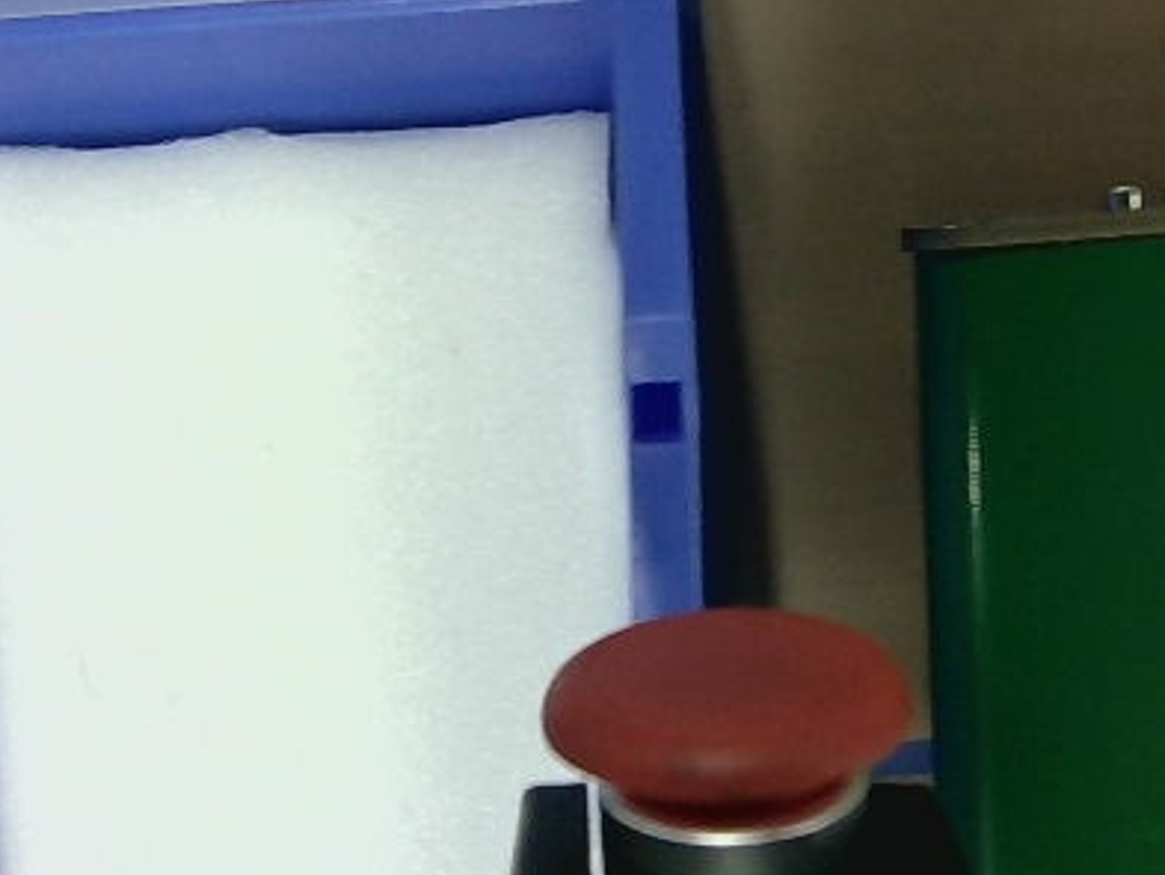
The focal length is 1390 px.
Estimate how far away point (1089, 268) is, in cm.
30.6
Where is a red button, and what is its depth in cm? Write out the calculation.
Location: (715, 716)
Edge pixels: (543, 719), (908, 719)
Apparent span = 908 - 543 = 365 px
Physical span ≈ 3.9 cm
Depth = focal length * physical span / apparent span = 1390 * 3.9 / 365 = 14.9 cm
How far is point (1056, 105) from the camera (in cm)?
36.1
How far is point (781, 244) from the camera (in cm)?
36.8
